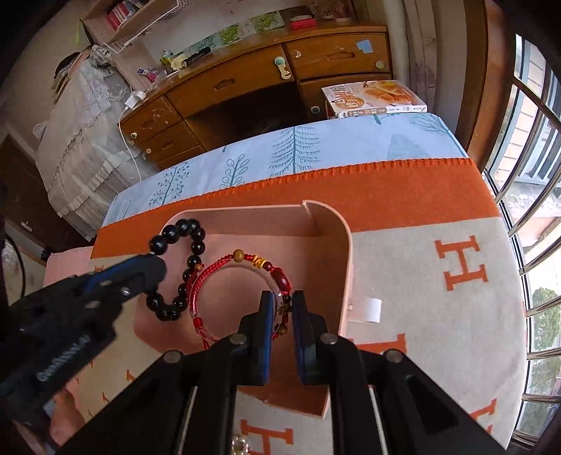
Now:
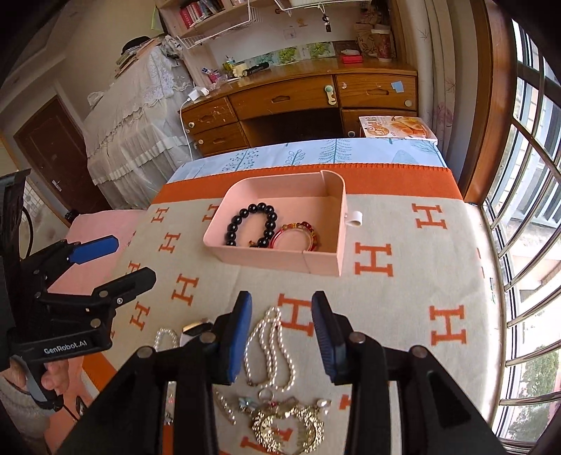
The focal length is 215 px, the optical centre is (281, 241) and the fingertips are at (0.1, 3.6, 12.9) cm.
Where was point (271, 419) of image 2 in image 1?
out of view
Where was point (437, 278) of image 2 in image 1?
[470, 372]
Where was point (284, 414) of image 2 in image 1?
out of view
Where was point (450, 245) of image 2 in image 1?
[493, 310]
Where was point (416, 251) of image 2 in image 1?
[446, 335]
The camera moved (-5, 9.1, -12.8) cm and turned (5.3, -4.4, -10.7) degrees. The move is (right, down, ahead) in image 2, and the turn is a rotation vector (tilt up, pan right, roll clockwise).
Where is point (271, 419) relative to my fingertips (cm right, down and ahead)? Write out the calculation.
Match in image 1: out of view, so can't triangulate
Estimated depth: about 16.3 cm
Right of the camera: about -1.0 cm
Down from the camera: about 18.2 cm
From the fingertips = (right, down, depth) - fingertips = (-1.0, 18.2, 16.3) - (0.1, 3.6, 12.9) = (-1.1, 14.6, 3.4) cm
Between the fingers? no
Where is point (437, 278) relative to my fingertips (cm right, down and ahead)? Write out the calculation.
Match in image 1: (470, 372)
Lens distortion: too large to triangulate
Estimated depth: about 19.7 cm
Right of the camera: about 17.9 cm
Down from the camera: about 4.3 cm
From the fingertips = (right, down, depth) - fingertips = (17.9, 4.3, 19.7) - (0.1, 3.6, 12.9) = (17.8, 0.7, 6.8) cm
Between the fingers? no
